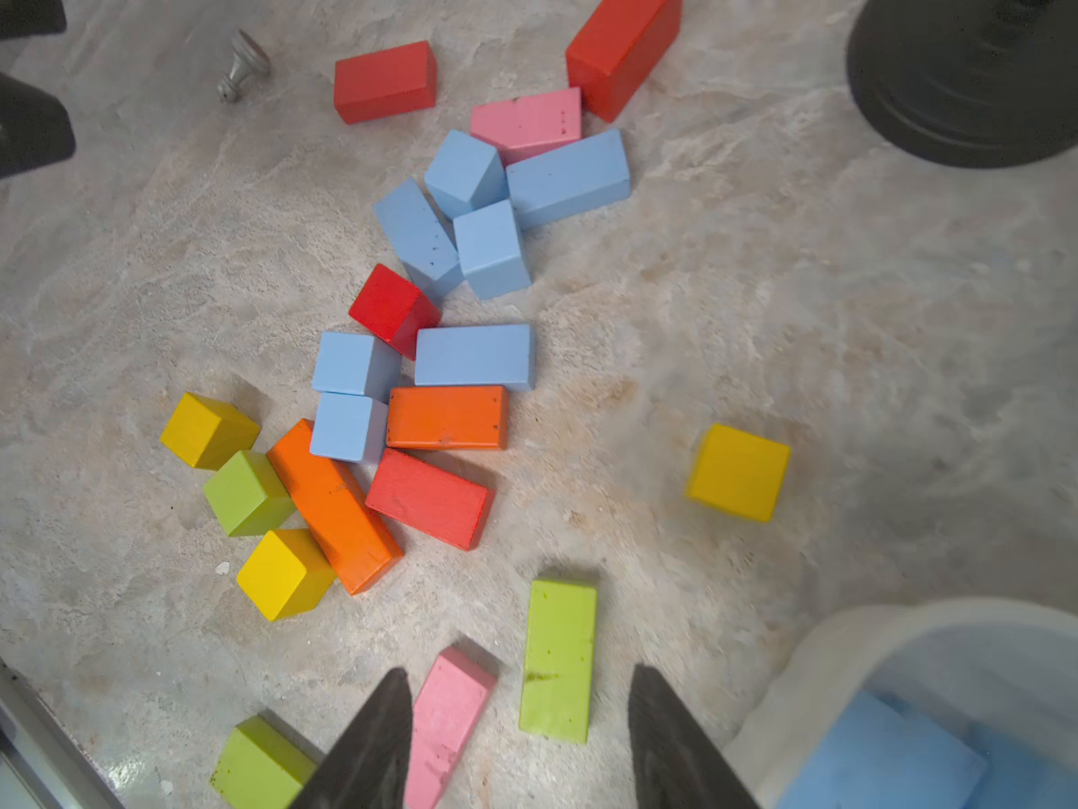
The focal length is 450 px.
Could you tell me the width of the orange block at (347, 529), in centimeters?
3.3 centimeters, roughly.
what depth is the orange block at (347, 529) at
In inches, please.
About 9.2 inches from the camera.
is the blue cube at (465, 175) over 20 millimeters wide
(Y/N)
Y
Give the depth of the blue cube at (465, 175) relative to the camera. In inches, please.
Close to 9.2 inches.
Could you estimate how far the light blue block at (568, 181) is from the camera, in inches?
The camera is 9.3 inches from the light blue block at (568, 181).
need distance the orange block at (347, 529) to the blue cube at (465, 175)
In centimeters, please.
Roughly 18.1 centimeters in a straight line.
